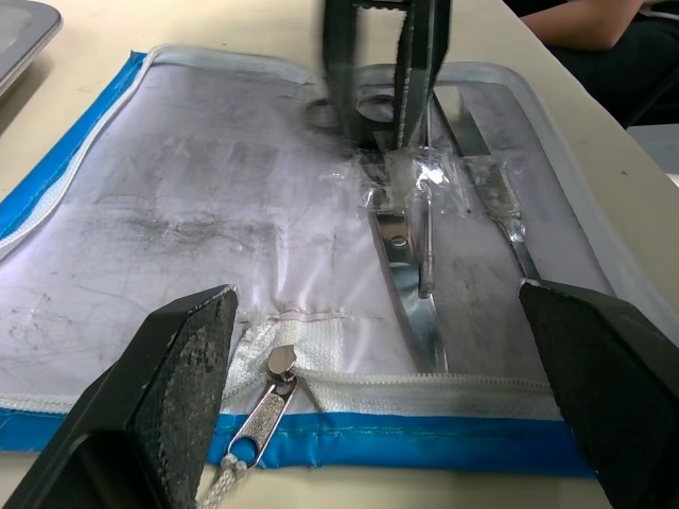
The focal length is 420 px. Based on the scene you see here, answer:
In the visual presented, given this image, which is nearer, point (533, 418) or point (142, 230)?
point (533, 418)

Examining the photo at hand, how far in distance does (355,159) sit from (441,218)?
0.041 metres

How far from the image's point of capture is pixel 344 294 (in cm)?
11.3

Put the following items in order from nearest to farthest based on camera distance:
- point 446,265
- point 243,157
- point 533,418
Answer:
point 533,418 → point 446,265 → point 243,157

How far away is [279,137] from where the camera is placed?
0.533 feet

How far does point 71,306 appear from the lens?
10.7 cm

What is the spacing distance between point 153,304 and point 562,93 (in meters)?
0.201

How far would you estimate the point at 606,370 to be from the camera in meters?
0.067

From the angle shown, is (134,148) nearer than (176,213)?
No

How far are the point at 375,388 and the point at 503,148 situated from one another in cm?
10.9

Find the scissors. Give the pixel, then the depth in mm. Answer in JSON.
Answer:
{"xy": [371, 106], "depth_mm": 177}

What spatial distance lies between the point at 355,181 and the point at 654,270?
95 millimetres

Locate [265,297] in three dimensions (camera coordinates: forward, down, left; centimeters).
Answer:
(11.2, 1.2, 2.0)

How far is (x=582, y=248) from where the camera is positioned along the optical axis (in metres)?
0.122

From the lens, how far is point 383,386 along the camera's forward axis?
94mm

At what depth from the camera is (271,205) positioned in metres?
0.136

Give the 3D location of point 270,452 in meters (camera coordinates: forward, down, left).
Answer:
(0.086, 0.042, 0.015)

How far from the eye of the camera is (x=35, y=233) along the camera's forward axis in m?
0.121
